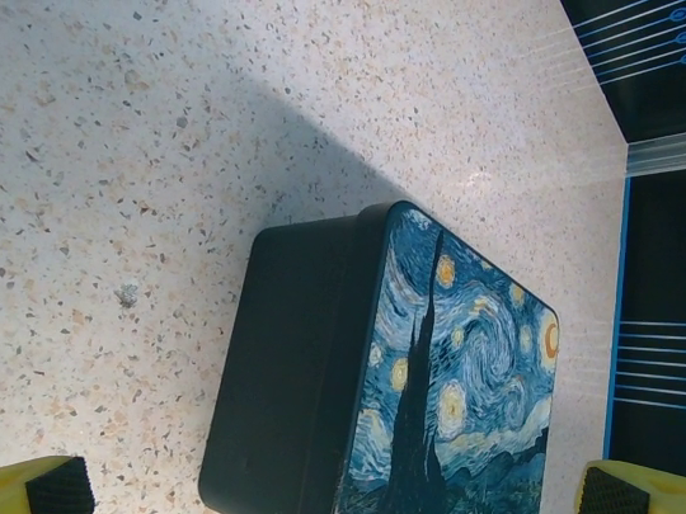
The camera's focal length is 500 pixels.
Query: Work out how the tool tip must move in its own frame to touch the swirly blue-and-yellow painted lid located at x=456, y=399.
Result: Move the gripper 51 millimetres to the right, 52 millimetres down and 93 millimetres forward.
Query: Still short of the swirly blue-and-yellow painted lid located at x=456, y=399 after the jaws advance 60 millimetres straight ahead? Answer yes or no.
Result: Yes.
